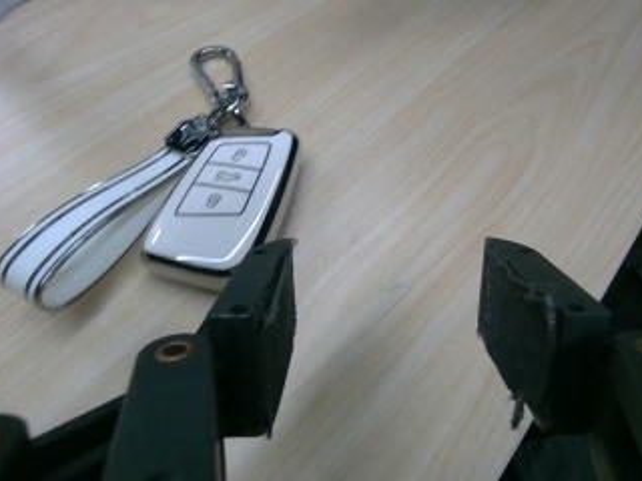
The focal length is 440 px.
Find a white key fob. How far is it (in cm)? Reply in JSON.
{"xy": [221, 215], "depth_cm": 14.6}
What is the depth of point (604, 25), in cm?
25.0
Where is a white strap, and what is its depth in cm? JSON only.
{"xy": [63, 253], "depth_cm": 13.2}
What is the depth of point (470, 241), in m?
0.17
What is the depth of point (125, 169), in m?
0.17
